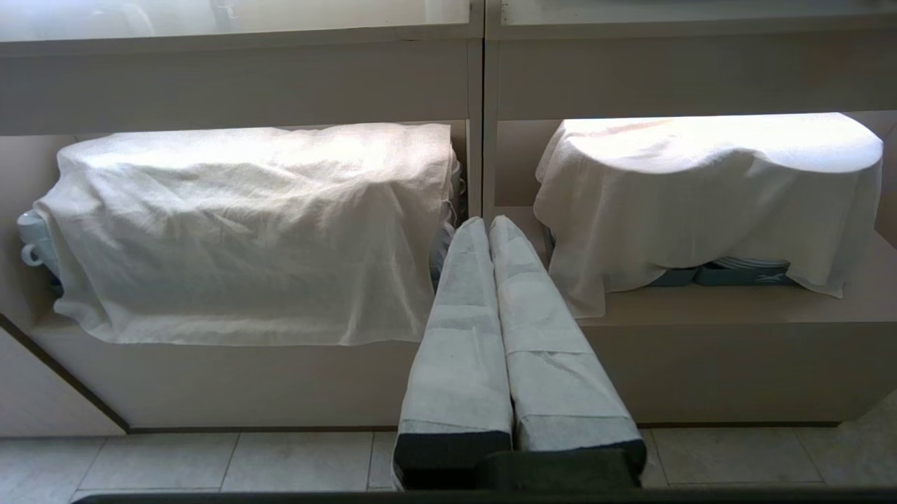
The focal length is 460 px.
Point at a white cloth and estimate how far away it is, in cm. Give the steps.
Location: (241, 235)
Endpoints: (54, 245), (435, 232)
Span in pixels = sqrt((435 - 54)**2 + (245 - 232)**2) = 381 px
True span ~ 68.7 cm
Depth = focal length * true span / span in pixels = 460 * 68.7 / 381 = 82.9 cm
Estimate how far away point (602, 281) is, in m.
0.832
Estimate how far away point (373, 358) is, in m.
0.895
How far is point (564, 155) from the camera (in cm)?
78.2
